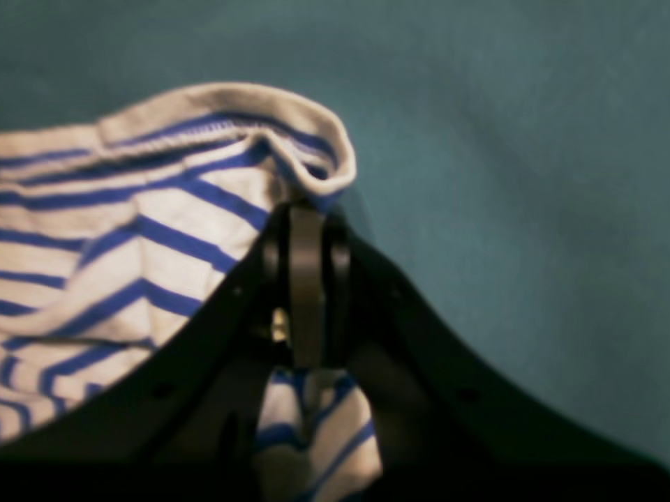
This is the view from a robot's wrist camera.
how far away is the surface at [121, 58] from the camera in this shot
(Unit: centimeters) 13.1cm.
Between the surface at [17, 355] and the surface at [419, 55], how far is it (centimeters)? 16.4cm.
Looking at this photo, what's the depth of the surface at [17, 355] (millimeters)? 126mm.
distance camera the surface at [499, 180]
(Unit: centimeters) 11.1cm.
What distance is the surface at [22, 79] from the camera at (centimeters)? 13.9cm.
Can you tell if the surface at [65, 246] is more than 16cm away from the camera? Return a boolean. False
